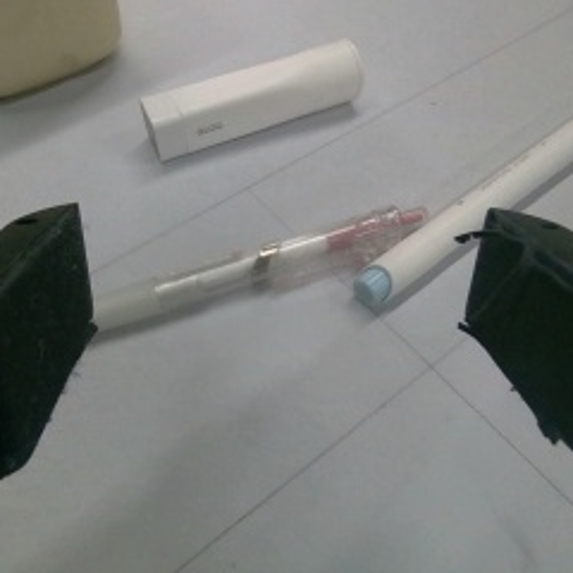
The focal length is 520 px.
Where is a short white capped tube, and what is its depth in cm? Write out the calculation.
Position in the image: (254, 99)
Opposite edges: (149, 130), (362, 65)
Size in the image = sqrt((362 - 149)^2 + (130 - 65)^2) = 223 px
Actual size ≈ 8.8 cm
Distance = focal length * actual size / size in the image = 520 * 8.8 / 223 = 20.5 cm
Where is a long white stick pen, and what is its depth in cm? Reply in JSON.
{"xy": [493, 189], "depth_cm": 17.9}
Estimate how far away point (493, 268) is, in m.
0.10
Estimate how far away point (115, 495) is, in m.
0.13
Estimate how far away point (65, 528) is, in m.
0.13
